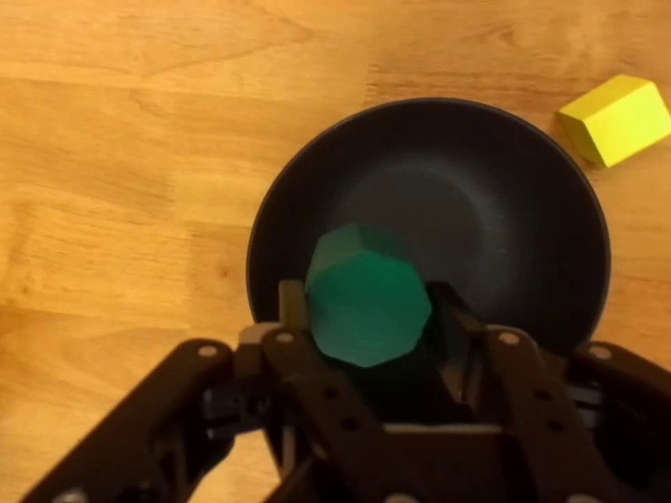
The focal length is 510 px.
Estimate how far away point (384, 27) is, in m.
0.281
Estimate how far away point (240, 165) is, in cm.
31.4
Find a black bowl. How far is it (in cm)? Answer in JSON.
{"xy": [428, 202], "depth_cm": 30.1}
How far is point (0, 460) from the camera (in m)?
0.409
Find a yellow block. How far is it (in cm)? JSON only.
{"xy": [624, 122], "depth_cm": 25.1}
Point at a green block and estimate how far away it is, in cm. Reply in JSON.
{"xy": [369, 328], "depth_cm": 15.8}
